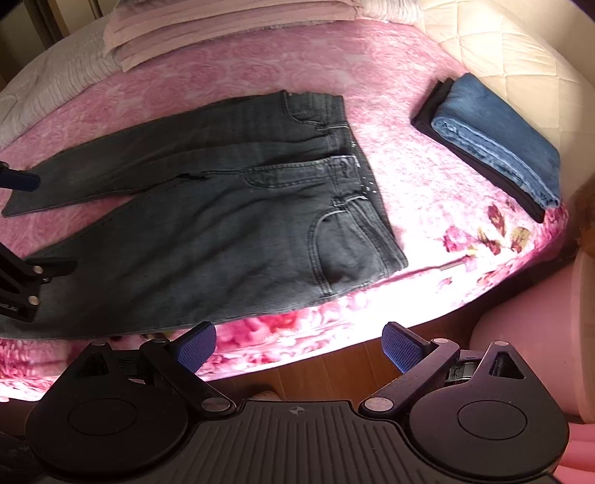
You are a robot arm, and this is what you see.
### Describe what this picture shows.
A robot's gripper faces a bed with a pink floral sheet, where a pair of dark trousers is spread out near a small stack of folded clothes.

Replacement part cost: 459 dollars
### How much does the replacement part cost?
459 dollars

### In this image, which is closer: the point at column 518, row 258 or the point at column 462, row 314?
The point at column 518, row 258.

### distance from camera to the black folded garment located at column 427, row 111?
438 mm.

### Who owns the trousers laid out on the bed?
Can't tell from the photo

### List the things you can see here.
Dark jeans, folded clothes, bed, pink floral sheet, pillows, black gripper, wooden floor

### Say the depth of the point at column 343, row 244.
349 mm.

